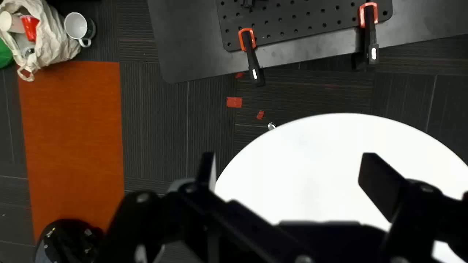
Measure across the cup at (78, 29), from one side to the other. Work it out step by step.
Actual size ≈ 11.5 cm
Edge pixels: (74, 38), (85, 17)
Size in pixels = √((85 - 74)² + (38 - 17)²) = 24 px
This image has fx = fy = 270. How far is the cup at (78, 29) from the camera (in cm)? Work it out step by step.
Distance = focal length × actual size / size in pixels = 270 × 11.5 / 24 = 129.4 cm
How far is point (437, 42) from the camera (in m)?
1.109
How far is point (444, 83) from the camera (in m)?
1.131
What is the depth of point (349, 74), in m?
1.181
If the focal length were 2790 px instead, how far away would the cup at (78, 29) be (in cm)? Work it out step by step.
Distance = focal length × actual size / size in pixels = 2790 × 11.5 / 24 = 1336.9 cm
